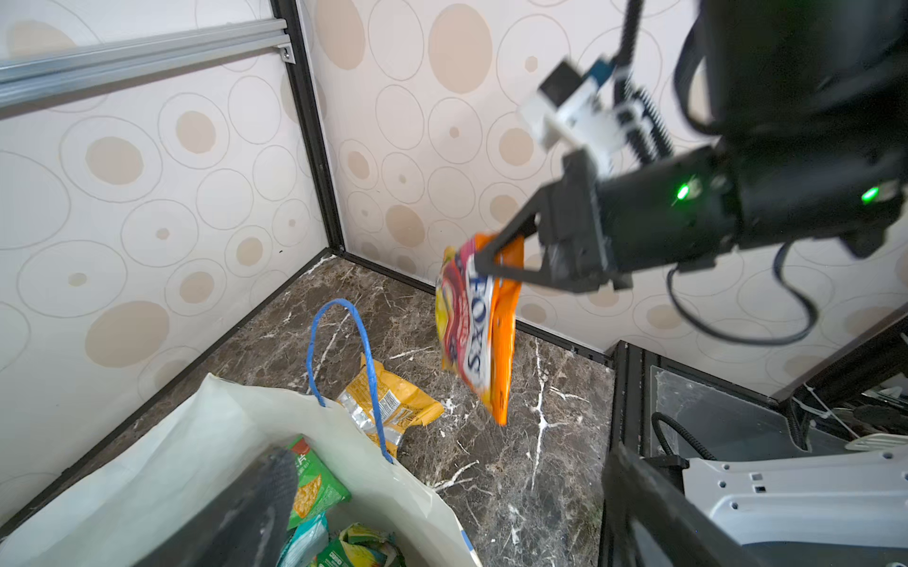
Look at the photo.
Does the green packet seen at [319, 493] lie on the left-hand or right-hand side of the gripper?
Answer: left
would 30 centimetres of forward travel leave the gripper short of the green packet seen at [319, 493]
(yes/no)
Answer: no
